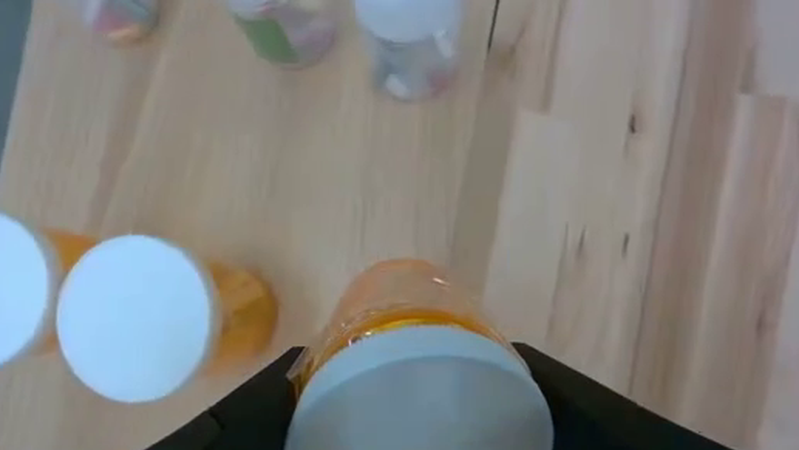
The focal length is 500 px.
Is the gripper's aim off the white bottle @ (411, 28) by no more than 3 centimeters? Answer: no
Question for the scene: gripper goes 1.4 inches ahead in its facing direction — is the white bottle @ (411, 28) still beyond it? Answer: yes
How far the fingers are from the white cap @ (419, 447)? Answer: 3.5 centimeters
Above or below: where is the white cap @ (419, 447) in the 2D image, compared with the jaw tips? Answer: below
